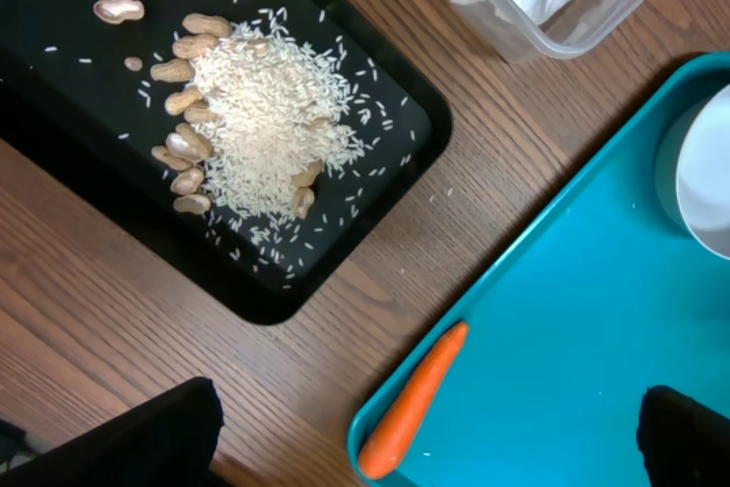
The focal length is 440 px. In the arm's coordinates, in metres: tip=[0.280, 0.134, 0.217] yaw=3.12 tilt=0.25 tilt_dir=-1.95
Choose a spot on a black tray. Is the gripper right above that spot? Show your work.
Black tray: pixel (68, 101)
Spot straight below the gripper: (400, 224)
Error right in the picture ~ -0.210 m
Error up in the picture ~ 0.079 m
Picture right, in the arm's axes = (cos(yaw), sin(yaw)) = (cos(3.12), sin(3.12)) = (-1.000, 0.022)
Picture up, in the arm's axes = (-sin(yaw), cos(yaw)) = (-0.022, -1.000)
Move = error right * picture right + error up * picture up = -0.210 * (-1.000, 0.022) + 0.079 * (-0.022, -1.000) = (0.208, -0.084) m
Goal = tip + move = (0.280, 0.134) + (0.208, -0.084) = (0.488, 0.050) m
Distance to move = sqrt(0.208**2 + (-0.084)**2) = 0.224 m
Lined up (within 0.02 m)? 0.224 >= 0.02, so no
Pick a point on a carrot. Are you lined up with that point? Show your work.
Carrot: pixel (385, 448)
Spot straight below the gripper: (400, 224)
Error right in the picture ~ -0.013 m
Error up in the picture ~ -0.160 m
Picture right, in the arm's axes = (cos(yaw), sin(yaw)) = (cos(3.12), sin(3.12)) = (-1.000, 0.022)
Picture up, in the arm's axes = (-sin(yaw), cos(yaw)) = (-0.022, -1.000)
Move = error right * picture right + error up * picture up = -0.013 * (-1.000, 0.022) + (-0.160) * (-0.022, -1.000) = (0.017, 0.160) m
Goal = tip + move = (0.280, 0.134) + (0.017, 0.160) = (0.297, 0.294) m
Distance to move = sqrt(0.017**2 + 0.160**2) = 0.161 m
Lined up (within 0.02 m)? 0.161 >= 0.02, so no
